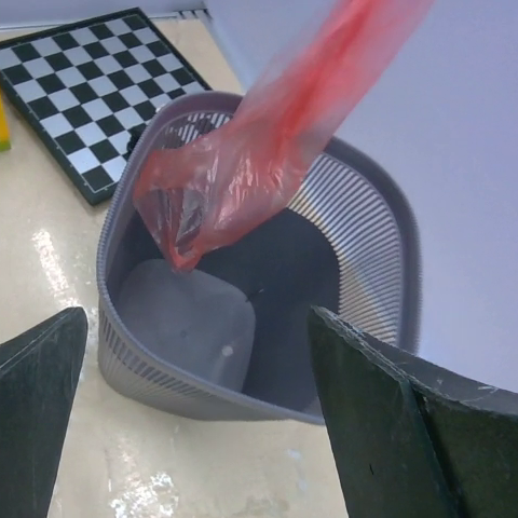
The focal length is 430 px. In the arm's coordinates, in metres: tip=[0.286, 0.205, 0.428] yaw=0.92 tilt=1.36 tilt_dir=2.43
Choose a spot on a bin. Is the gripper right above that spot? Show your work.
Bin: at (159, 362)
Going straight down, the gripper lands at: (96, 431)
Gap right in the image ≈ 0.011 m
Gap up in the image ≈ 0.012 m
Image right, in the arm's axes = (cos(yaw), sin(yaw)) = (cos(0.92), sin(0.92)) = (0.606, 0.796)
Image up, in the arm's axes = (-sin(yaw), cos(yaw)) = (-0.796, 0.606)
Move = gap right * image right + gap up * image up = 0.011 * (0.606, 0.796) + 0.012 * (-0.796, 0.606) = (-0.003, 0.016) m
Target = tip + move = (0.286, 0.205) + (-0.003, 0.016) = (0.283, 0.221) m
Length of the move = sqrt((-0.003)^2 + 0.016^2) = 0.016 m
Lined up (within 0.02 m)? 0.016 < 0.02, so yes
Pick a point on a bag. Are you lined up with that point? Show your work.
Bag: at (261, 162)
Going straight down, the gripper lands at: (96, 431)
Gap right in the image ≈ 0.068 m
Gap up in the image ≈ 0.147 m
Image right, in the arm's axes = (cos(yaw), sin(yaw)) = (cos(0.92), sin(0.92)) = (0.606, 0.796)
Image up, in the arm's axes = (-sin(yaw), cos(yaw)) = (-0.796, 0.606)
Move = gap right * image right + gap up * image up = 0.068 * (0.606, 0.796) + 0.147 * (-0.796, 0.606) = (-0.076, 0.143) m
Target = tip + move = (0.286, 0.205) + (-0.076, 0.143) = (0.210, 0.348) m
Length of the move = sqrt((-0.076)^2 + 0.143^2) = 0.162 m
Lined up (within 0.02 m)? 0.162 >= 0.02, so no
